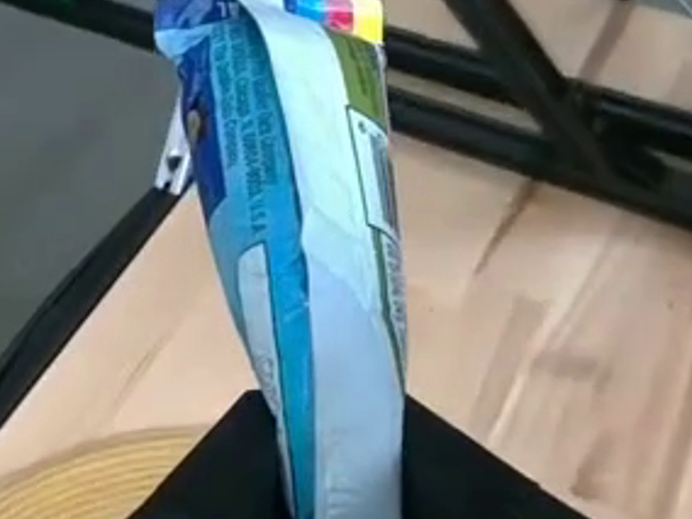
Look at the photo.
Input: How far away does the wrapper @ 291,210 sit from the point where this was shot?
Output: Estimated at 9.7 cm.
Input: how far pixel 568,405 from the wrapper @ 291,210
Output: 36.1 cm or so.
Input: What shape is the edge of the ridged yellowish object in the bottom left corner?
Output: Its visible edge is curved, like part of a circle.
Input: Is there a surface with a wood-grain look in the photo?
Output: Yes, a light brown surface with a wood-grain look is in view.
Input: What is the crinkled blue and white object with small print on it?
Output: It is a packaged product's bag or wrapper.
